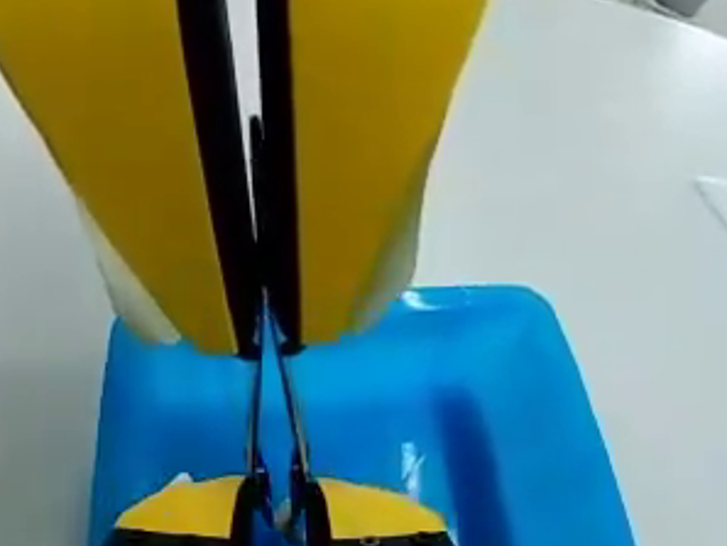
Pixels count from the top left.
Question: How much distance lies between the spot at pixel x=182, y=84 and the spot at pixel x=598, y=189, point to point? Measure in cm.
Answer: Around 29.3 centimeters, point to point.

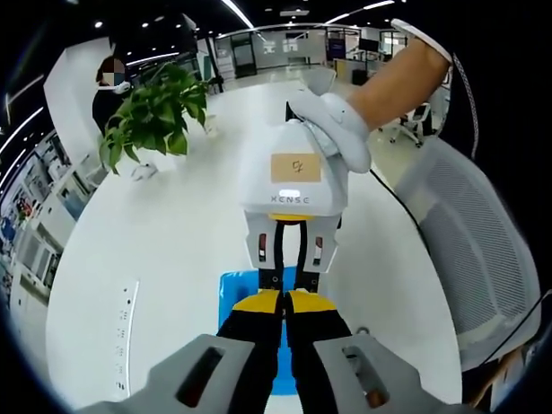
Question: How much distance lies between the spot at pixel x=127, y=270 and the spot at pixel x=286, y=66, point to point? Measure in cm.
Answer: Around 662.8 centimeters, point to point.

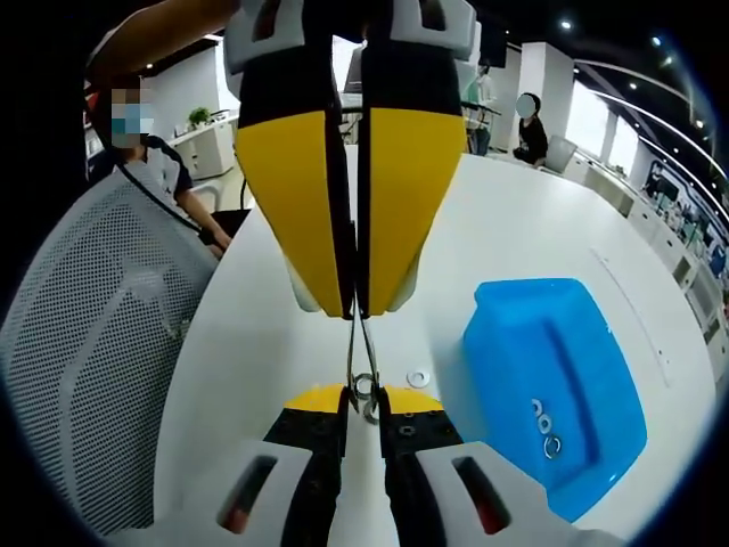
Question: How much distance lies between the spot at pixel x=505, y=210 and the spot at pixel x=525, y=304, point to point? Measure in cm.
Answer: Around 25.2 centimeters, point to point.

